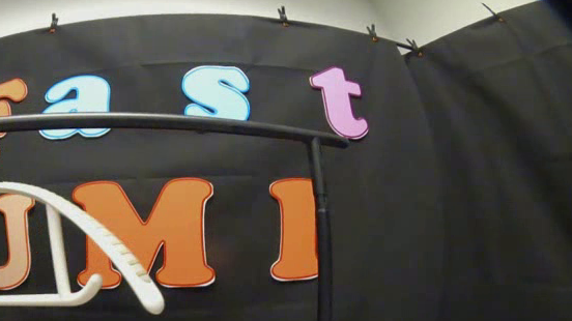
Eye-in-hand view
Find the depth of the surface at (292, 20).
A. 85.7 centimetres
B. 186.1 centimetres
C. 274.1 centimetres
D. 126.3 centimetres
D.
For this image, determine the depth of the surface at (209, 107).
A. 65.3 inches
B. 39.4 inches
B.
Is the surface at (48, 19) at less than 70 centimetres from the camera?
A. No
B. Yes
A.
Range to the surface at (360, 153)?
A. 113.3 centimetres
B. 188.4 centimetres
A.
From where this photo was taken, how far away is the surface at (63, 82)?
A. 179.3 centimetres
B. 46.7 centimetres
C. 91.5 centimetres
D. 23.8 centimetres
C.
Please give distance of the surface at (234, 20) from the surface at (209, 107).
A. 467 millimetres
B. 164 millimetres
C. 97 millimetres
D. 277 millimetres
A.
